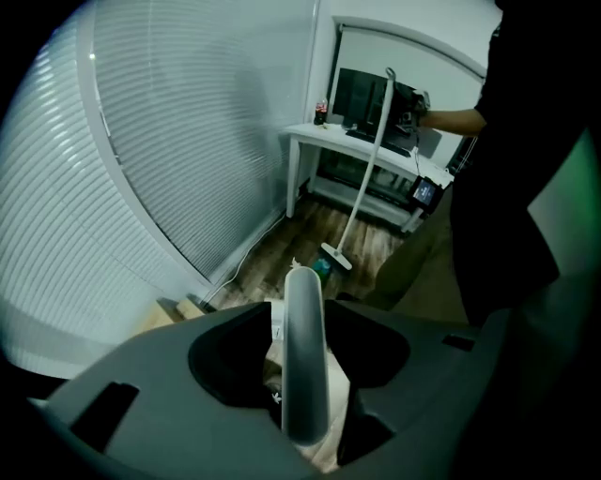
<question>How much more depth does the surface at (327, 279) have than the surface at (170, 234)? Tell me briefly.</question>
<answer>Looks like 54.0 centimetres.</answer>
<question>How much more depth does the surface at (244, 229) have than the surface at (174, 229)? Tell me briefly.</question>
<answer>Looks like 46.5 centimetres.</answer>
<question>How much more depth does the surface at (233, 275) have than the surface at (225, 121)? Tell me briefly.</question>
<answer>Looks like 47.6 centimetres.</answer>
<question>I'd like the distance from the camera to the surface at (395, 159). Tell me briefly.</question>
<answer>Somewhere near 60.4 centimetres.</answer>
